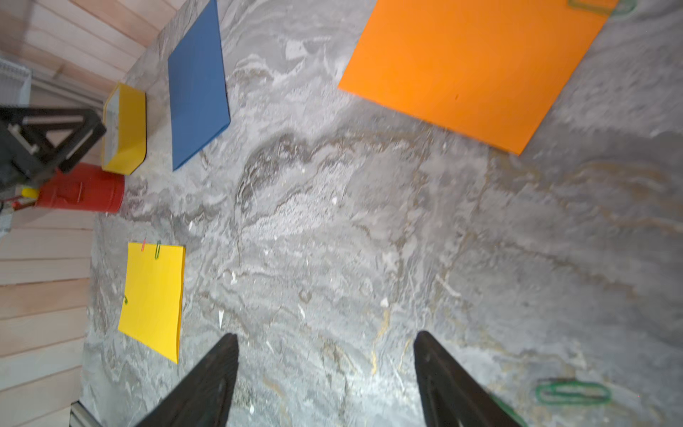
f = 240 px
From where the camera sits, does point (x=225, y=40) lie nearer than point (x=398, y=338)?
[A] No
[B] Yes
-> [A] No
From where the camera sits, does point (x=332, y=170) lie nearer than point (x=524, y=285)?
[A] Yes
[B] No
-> [B] No
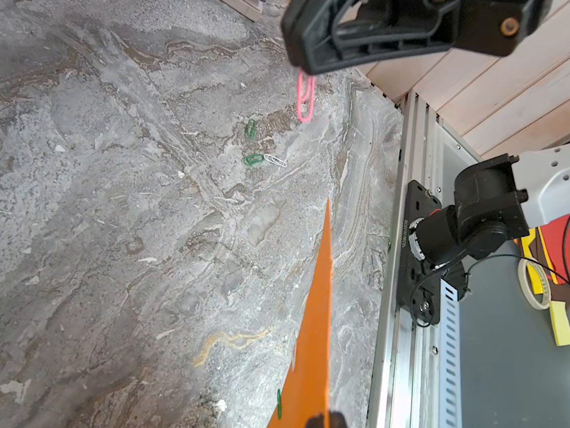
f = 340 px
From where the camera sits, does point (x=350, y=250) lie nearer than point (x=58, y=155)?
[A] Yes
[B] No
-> [B] No
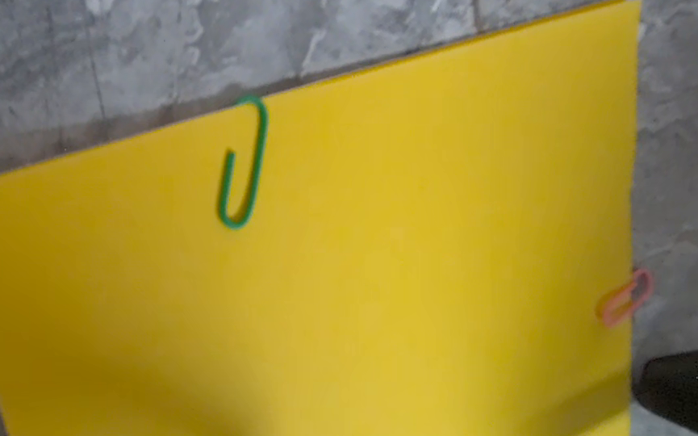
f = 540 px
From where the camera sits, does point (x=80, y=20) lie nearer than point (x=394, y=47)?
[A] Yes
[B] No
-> [A] Yes
